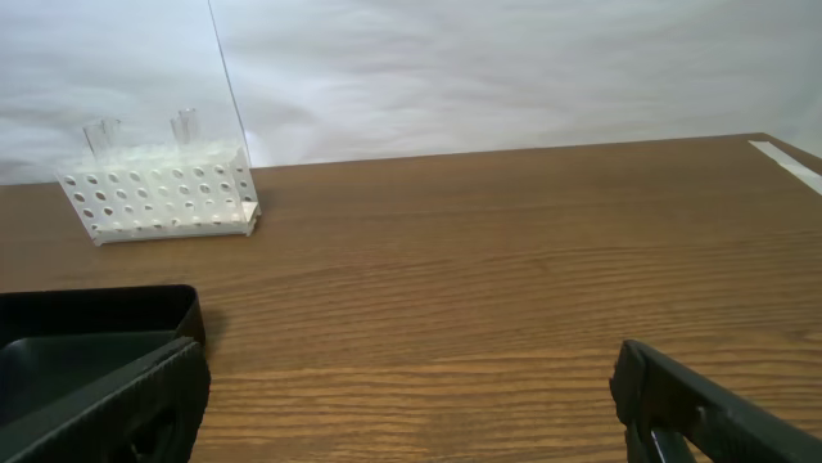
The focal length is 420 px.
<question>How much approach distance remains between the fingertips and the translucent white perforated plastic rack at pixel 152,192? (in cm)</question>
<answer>33.4 centimetres</answer>
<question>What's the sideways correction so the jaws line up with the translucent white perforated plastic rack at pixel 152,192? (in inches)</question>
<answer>left by 11.0 inches</answer>
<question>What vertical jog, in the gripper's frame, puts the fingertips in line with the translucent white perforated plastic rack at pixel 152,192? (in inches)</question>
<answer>down by 3.8 inches</answer>
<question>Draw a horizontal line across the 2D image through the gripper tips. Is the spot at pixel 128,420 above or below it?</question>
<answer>below</answer>
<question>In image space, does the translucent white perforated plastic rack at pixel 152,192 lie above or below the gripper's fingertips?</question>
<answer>above</answer>
